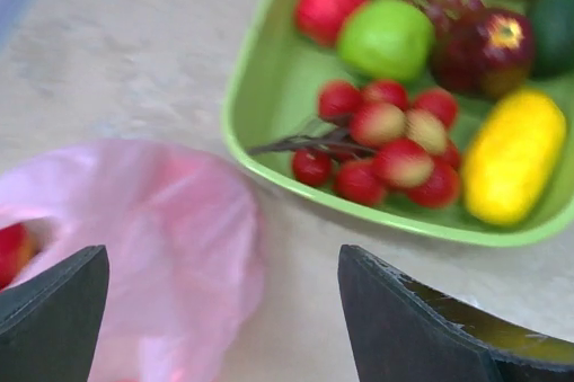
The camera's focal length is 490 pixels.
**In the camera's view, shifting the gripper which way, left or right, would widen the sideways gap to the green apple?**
left

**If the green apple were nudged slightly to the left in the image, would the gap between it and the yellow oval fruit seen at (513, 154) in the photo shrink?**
no

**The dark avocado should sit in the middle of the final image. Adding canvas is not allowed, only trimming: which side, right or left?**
left

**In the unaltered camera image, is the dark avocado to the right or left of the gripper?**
right

